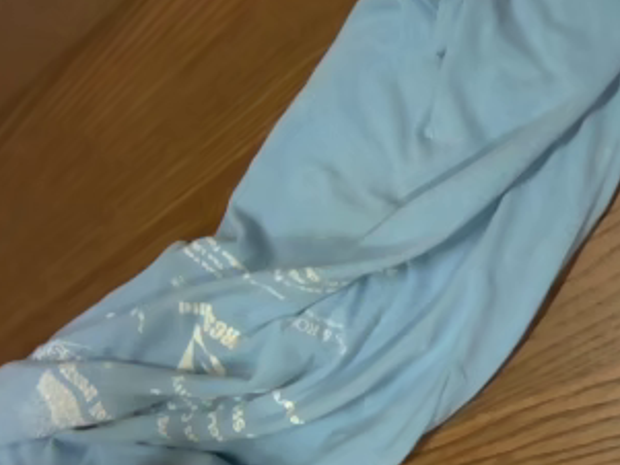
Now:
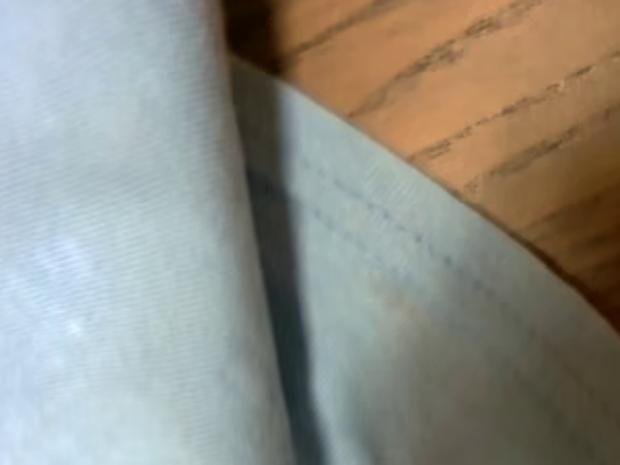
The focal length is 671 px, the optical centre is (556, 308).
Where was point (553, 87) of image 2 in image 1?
out of view
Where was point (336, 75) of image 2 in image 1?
[589, 252]
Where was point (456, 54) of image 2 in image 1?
out of view
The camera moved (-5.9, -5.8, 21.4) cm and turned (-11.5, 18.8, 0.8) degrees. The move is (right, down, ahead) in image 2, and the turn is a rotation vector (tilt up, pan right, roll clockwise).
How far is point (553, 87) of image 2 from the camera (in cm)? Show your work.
Match in image 1: out of view, so can't triangulate
Depth ≈ 10.0 cm
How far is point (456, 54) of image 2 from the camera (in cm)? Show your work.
Match in image 1: out of view, so can't triangulate
Depth ≈ 10.0 cm
